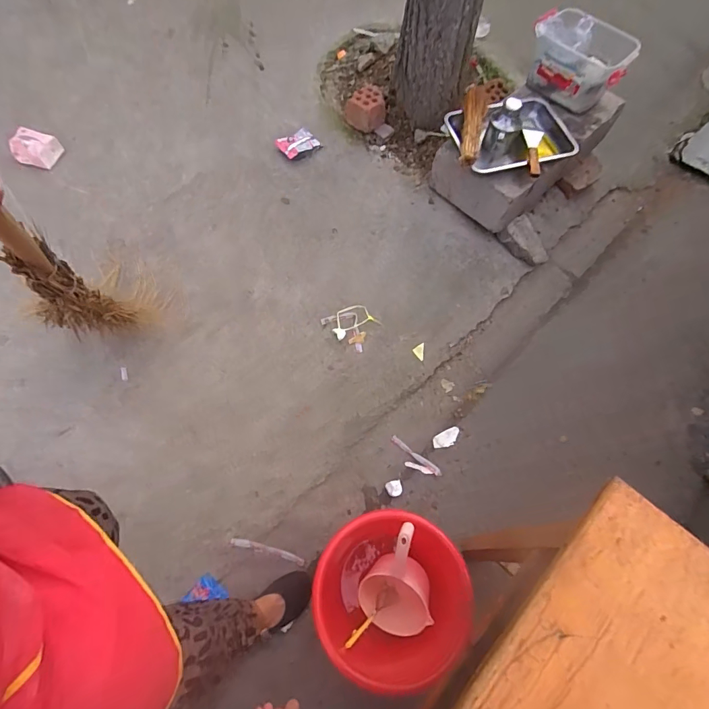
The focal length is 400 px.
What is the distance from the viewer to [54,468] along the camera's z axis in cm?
99.1

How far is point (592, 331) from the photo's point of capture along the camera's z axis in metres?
1.394

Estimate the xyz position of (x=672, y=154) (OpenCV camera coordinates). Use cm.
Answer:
(127.2, -79.8, 160.4)

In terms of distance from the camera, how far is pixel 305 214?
4.228 ft

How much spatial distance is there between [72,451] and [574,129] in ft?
5.734

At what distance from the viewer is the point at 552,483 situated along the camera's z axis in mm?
1101

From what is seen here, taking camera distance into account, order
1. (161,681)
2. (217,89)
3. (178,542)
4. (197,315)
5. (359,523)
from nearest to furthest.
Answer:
(161,681)
(359,523)
(178,542)
(197,315)
(217,89)

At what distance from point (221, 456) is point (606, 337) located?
130.1 cm

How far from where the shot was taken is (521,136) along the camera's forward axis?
1.205m

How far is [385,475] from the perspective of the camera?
1.110 m

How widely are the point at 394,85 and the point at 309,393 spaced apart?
111.7 centimetres

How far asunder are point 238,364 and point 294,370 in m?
0.159

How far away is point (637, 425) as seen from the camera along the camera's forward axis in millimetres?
1182

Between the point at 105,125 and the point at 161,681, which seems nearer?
the point at 161,681

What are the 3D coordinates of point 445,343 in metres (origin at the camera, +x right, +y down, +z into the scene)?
(0.285, -0.035, 1.254)

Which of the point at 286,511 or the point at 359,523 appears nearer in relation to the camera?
the point at 359,523

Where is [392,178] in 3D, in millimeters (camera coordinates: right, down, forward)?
(130, -603, 1373)

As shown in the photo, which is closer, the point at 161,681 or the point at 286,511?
the point at 161,681

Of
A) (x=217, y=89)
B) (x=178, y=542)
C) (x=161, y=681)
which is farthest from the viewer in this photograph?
(x=217, y=89)

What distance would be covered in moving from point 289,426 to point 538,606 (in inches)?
31.56

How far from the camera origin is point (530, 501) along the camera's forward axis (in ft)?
3.490

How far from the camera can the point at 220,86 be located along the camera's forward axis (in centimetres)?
148.7

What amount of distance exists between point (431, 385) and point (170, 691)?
907mm
